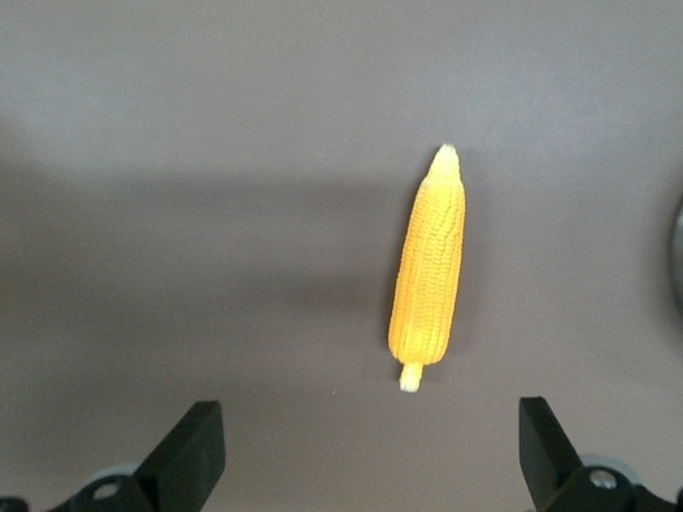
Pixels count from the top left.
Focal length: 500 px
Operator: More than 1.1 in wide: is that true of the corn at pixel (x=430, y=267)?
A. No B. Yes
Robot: B.
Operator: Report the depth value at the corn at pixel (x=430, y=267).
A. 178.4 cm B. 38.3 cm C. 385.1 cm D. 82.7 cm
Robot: B.
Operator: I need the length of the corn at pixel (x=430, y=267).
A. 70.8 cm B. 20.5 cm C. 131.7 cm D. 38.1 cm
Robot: B.
